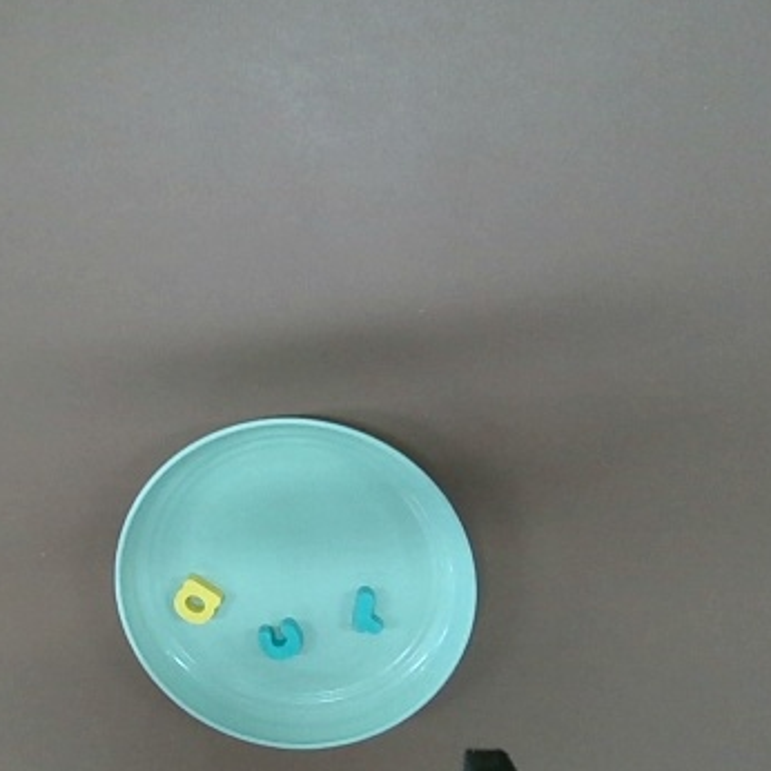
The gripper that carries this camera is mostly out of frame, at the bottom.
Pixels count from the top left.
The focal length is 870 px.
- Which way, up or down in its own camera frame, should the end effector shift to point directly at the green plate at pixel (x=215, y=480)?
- In the picture, up.
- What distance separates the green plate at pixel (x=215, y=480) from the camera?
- Around 18.8 in.
